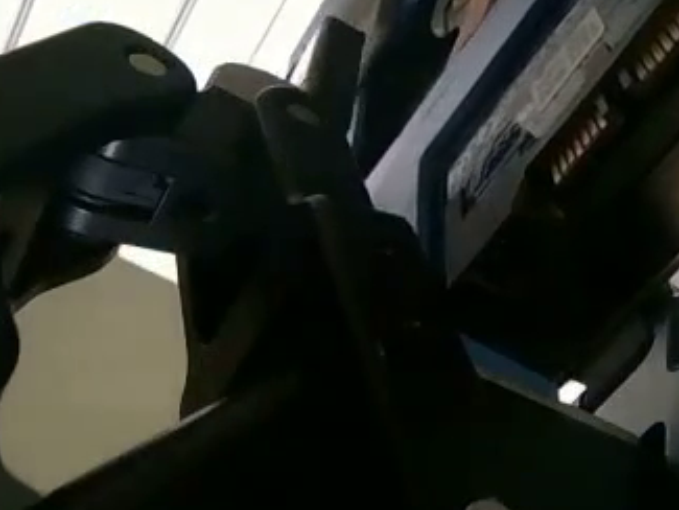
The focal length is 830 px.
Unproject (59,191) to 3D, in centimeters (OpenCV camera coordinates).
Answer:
(-2.9, -0.7, 9.1)

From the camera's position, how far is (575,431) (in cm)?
8.6

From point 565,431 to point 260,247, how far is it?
0.130ft

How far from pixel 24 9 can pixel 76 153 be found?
0.595ft

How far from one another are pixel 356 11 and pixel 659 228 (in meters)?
0.15

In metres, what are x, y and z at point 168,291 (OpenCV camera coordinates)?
(-0.060, 0.012, 0.304)

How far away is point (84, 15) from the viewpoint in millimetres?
245

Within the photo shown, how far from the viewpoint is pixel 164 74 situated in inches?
3.94

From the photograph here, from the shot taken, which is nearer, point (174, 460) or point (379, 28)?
point (174, 460)

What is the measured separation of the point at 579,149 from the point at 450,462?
49mm

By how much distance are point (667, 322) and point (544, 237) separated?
0.02m

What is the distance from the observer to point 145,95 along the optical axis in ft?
0.31

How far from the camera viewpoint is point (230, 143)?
0.10m

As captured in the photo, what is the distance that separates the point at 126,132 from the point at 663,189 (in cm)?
6.3

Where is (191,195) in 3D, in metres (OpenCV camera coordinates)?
(-0.017, -0.007, 0.099)

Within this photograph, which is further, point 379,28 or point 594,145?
point 379,28

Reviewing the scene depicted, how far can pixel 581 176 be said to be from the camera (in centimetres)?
10.2

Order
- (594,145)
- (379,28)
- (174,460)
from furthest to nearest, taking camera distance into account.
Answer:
1. (379,28)
2. (594,145)
3. (174,460)

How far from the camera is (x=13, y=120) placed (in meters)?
0.08

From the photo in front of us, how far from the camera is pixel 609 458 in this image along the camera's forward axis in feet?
0.28

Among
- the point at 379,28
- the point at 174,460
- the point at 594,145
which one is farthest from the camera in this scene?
the point at 379,28

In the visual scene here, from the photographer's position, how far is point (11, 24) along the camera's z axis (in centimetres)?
24.9
